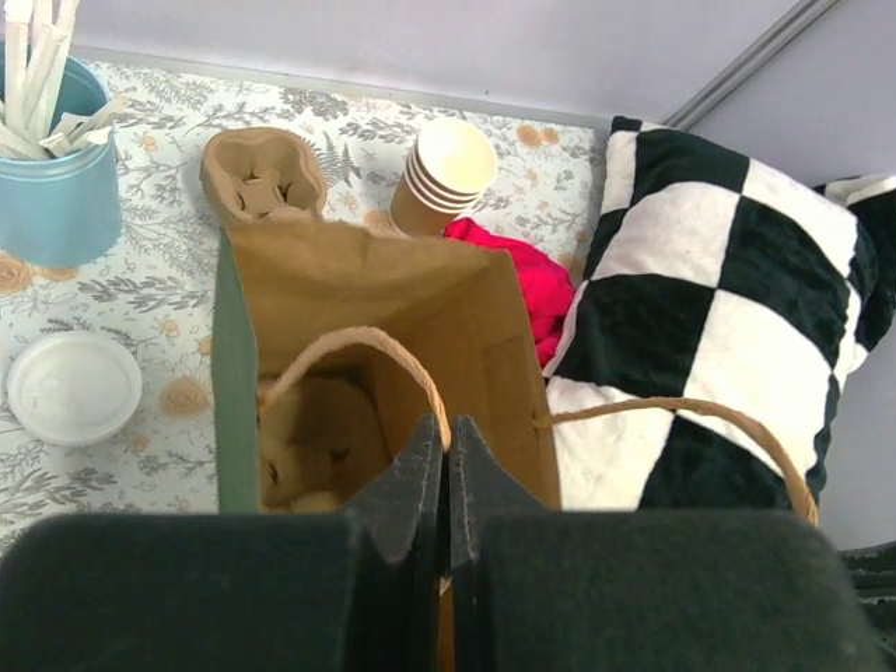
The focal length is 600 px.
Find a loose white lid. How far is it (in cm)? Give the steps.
Location: (76, 385)
Edges: (31, 344), (118, 431)
Size in pixels = sqrt((118 - 31)^2 + (431 - 344)^2) = 123 px
Real size: about 9.7 cm
Distance = focal length * real size / size in pixels = 600 * 9.7 / 123 = 47.3 cm
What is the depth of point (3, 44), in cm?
42.3
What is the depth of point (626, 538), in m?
0.034
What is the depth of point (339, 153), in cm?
70.7
